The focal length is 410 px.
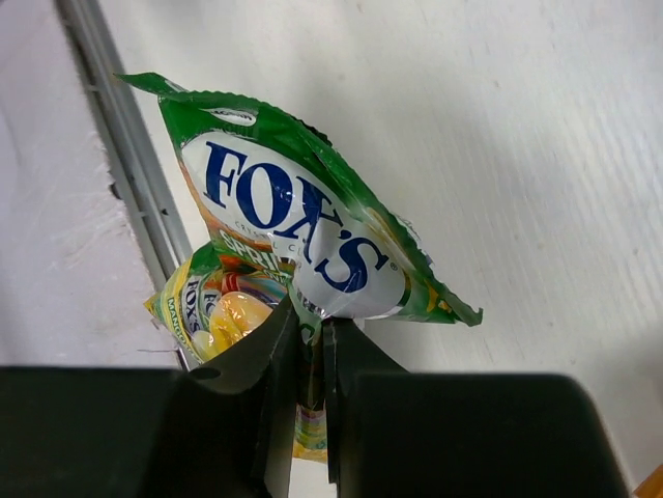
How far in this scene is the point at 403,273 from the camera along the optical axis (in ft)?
0.376

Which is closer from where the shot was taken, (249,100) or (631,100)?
(249,100)

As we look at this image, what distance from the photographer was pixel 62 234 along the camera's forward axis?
1.055 feet

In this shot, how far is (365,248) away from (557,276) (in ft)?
0.344

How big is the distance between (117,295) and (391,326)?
8.32 inches

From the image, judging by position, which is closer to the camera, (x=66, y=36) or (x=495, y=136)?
(x=495, y=136)

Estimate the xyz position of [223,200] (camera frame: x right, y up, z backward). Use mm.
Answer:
(-35, 17, -130)

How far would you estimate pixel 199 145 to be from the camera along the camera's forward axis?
13.0cm

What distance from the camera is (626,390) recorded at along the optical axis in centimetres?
16.8

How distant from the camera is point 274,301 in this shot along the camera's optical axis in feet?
0.475

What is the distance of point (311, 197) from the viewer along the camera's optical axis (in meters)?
0.115

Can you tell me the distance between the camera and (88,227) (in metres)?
0.302

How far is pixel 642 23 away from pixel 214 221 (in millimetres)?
168

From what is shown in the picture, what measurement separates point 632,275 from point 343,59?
0.158 meters

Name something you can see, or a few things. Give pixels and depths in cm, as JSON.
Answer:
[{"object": "green-yellow candy bag", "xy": [300, 228], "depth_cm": 11.6}]

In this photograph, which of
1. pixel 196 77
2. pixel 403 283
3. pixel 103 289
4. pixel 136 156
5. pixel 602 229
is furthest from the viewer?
pixel 103 289

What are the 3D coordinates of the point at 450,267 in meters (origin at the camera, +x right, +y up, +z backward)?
(0.056, -0.006, -0.191)

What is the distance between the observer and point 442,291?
120 millimetres
